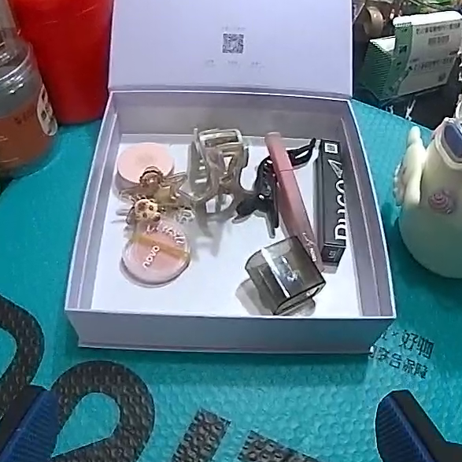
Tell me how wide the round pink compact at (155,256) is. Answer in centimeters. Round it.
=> 5 cm
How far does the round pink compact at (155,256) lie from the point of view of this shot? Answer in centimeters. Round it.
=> 38 cm
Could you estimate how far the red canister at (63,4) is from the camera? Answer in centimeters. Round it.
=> 36 cm
